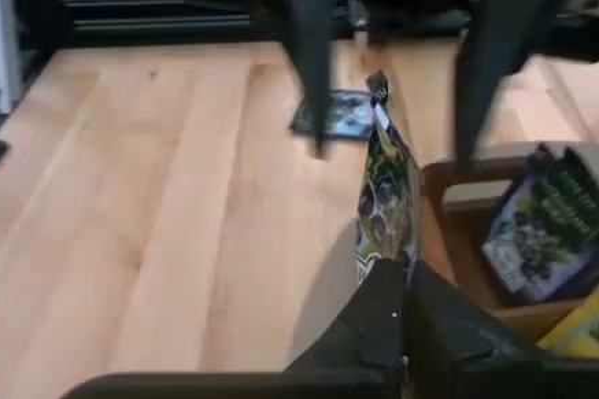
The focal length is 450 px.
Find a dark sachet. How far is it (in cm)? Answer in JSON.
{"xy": [555, 242], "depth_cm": 21.0}
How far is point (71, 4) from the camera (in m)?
0.465
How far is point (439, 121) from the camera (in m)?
0.373
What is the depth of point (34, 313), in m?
0.251
